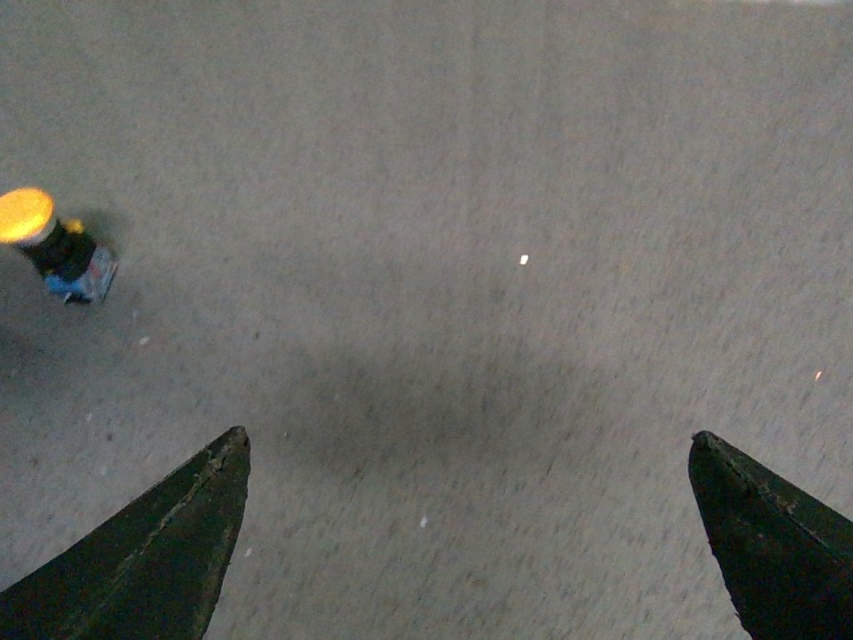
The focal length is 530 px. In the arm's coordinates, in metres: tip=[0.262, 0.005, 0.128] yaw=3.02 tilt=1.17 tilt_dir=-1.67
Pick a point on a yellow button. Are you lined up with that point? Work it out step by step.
Yellow button: pixel (24, 207)
Where the gripper would land if lowered vertically: (458, 605)
Gap right in the image ≈ -0.233 m
Gap up in the image ≈ 0.180 m
Image right, in the arm's axes = (cos(yaw), sin(yaw)) = (cos(3.02), sin(3.02)) = (-0.993, 0.121)
Image up, in the arm's axes = (-sin(yaw), cos(yaw)) = (-0.121, -0.993)
Move = gap right * image right + gap up * image up = -0.233 * (-0.993, 0.121) + 0.180 * (-0.121, -0.993) = (0.210, -0.207) m
New position = tip + move = (0.262, 0.005) + (0.210, -0.207) = (0.472, -0.202) m
Distance to move = sqrt(0.210^2 + (-0.207)^2) = 0.295 m
Lined up (within 0.02 m)? 0.295 >= 0.02, so no
